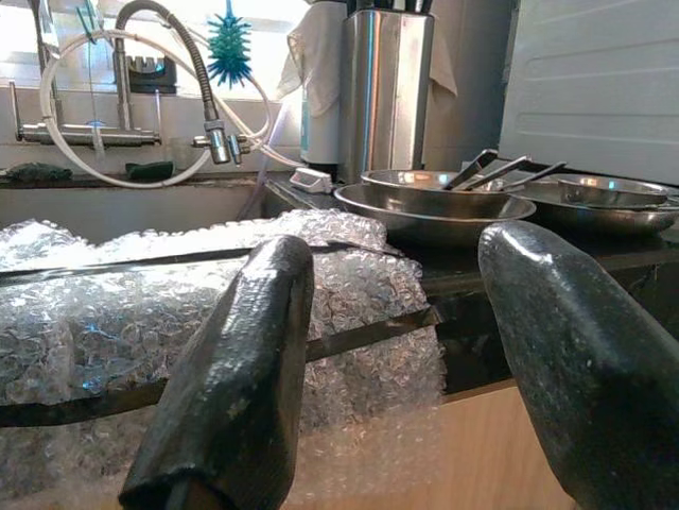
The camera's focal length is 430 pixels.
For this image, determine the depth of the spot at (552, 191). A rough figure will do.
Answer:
Around 19 inches.
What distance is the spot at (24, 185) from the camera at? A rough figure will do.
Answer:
It's about 24 inches away.
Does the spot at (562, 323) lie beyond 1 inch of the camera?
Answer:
Yes
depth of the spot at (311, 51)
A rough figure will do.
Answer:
It's about 25 inches away.
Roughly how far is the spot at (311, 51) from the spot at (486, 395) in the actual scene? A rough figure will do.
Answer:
approx 20 inches
